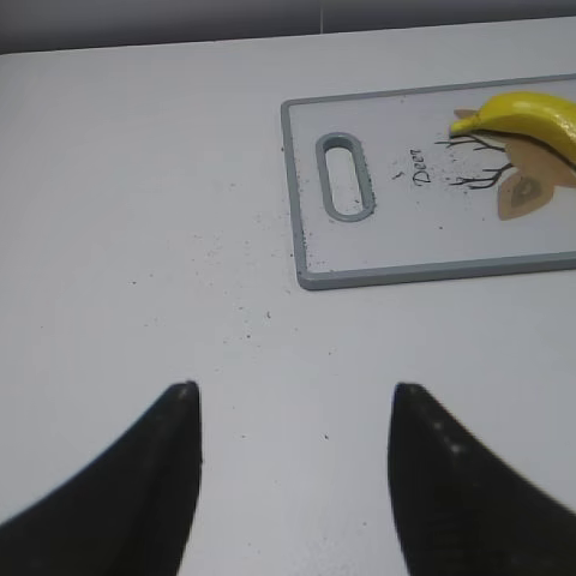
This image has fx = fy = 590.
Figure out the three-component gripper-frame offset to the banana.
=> Go 8.3 inches to the right, 0.7 inches up and 15.2 inches forward.
